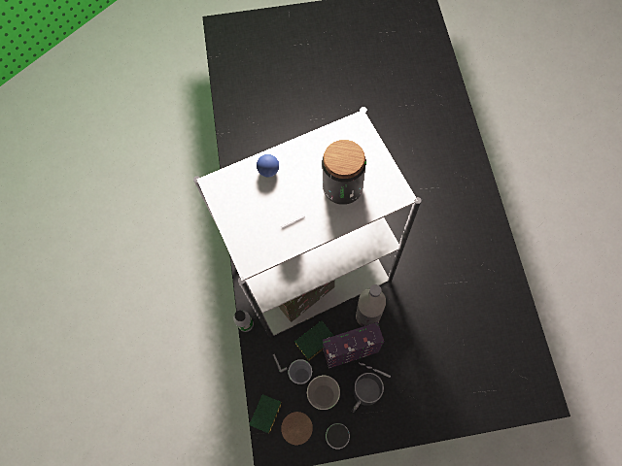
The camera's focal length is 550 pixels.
Prompt: Work out how far the point at [356, 406] is from the camera's viewpoint. (in metres)
Response: 1.51 m

Prompt: Checking: how far is the bottle seen at [243, 320] from my camera right now (metres)?
Response: 1.59 m

Prompt: Need depth of the ball seen at [267, 165] from the camera. (in metres)
Response: 1.15 m

Prompt: quick q: the jar seen at [343, 171] under 0.4 m from the cam? (yes/no)
Response: No

Prompt: So how far away from us is the sponge seen at [313, 340] in this picture (metres)?
Response: 1.62 m

Prompt: camera to the point at [229, 141] distance pls
(in metres)
Response: 1.93 m

